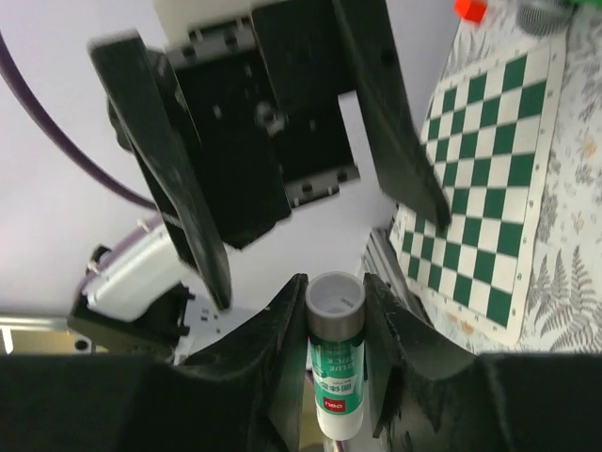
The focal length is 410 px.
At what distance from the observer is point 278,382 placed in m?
0.077

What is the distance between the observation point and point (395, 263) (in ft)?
2.355

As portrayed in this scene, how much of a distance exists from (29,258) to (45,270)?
36 mm

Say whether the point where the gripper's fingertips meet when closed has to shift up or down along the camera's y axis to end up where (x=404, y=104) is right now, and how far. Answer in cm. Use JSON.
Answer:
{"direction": "up", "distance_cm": 6.9}

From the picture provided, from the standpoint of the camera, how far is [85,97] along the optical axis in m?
0.690

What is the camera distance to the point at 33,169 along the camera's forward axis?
74.6 centimetres

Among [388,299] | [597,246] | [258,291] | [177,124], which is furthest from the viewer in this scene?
[258,291]

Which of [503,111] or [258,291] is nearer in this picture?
[503,111]

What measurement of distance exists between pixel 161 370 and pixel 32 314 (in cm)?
103.8

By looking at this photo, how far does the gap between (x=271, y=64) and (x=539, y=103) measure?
335mm

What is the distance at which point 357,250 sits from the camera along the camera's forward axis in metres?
0.893

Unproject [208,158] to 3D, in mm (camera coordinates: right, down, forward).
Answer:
(-44, -32, 200)

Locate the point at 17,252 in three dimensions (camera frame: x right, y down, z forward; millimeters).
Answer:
(-541, 52, 826)

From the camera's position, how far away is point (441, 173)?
58.6 centimetres

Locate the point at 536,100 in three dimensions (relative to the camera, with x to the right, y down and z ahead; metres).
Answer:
(0.245, -0.131, 0.401)

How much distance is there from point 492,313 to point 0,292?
92.5 cm

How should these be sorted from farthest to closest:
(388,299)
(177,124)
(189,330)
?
(189,330), (177,124), (388,299)

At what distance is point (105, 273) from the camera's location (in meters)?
0.411

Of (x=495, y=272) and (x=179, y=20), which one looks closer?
(x=179, y=20)

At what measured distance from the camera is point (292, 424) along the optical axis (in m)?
0.096

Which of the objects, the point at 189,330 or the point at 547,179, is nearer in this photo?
the point at 547,179

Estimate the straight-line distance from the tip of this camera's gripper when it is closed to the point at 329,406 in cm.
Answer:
5.1

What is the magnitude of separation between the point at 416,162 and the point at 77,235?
820 mm

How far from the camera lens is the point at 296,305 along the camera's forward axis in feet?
0.367

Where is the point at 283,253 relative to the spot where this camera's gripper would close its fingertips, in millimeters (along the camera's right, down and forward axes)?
(-48, 39, 724)

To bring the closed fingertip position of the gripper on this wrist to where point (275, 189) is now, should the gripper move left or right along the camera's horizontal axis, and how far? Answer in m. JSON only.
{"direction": "left", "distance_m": 0.026}

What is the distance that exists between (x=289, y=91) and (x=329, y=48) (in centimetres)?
2.8
